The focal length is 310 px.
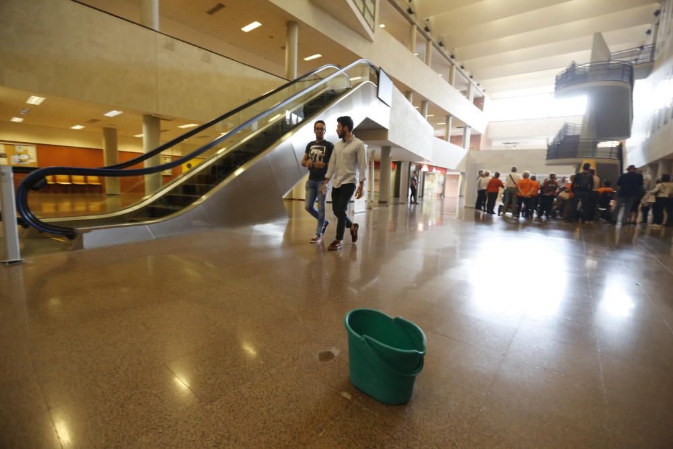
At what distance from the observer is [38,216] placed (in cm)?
402

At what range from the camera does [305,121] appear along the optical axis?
7.50 meters

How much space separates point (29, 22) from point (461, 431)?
10871 millimetres

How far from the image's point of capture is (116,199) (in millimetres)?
5422

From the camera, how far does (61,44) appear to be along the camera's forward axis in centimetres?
749

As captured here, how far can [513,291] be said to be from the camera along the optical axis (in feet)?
9.35

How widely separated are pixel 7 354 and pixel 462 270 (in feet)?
11.9

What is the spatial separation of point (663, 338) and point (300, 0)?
13894 millimetres

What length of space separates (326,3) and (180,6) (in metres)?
5.80

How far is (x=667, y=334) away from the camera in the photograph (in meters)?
2.08

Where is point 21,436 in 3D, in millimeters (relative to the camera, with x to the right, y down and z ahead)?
(-1118, 752, 1096)

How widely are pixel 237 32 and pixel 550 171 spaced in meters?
25.8

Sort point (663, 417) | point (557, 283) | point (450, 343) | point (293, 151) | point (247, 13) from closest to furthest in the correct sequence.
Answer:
1. point (663, 417)
2. point (450, 343)
3. point (557, 283)
4. point (293, 151)
5. point (247, 13)

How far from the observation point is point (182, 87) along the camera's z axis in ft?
31.8

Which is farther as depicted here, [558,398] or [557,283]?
[557,283]

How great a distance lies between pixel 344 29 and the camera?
14.0m

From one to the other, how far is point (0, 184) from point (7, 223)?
0.40 meters

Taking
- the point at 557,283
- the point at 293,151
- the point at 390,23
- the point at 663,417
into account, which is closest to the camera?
the point at 663,417

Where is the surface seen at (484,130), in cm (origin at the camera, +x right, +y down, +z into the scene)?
(1664, -1057, 3466)

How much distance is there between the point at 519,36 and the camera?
24328 millimetres

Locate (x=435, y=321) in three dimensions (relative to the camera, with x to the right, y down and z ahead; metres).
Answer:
(0.68, 0.67, 2.15)

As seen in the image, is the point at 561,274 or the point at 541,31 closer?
the point at 561,274

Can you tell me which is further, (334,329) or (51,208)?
(51,208)
